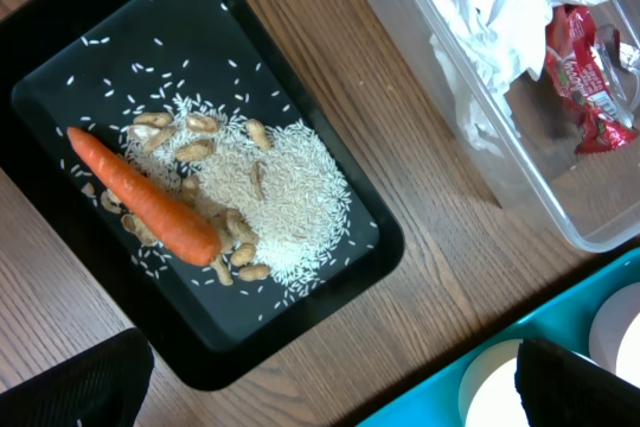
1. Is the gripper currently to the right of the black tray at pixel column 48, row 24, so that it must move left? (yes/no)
Yes.
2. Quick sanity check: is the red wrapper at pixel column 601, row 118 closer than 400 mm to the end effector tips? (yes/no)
Yes.
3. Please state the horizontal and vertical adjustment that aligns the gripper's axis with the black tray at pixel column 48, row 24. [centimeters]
18.9 cm to the left; 7.4 cm up.
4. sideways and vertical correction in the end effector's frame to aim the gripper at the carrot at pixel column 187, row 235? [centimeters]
9.9 cm to the left; 5.4 cm down.
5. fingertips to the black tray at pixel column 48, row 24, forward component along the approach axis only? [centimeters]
20.9 cm.
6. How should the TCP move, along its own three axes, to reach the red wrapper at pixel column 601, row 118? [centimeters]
17.1 cm to the right; 2.0 cm up; 17.7 cm forward.
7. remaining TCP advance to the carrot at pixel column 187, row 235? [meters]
0.155 m.
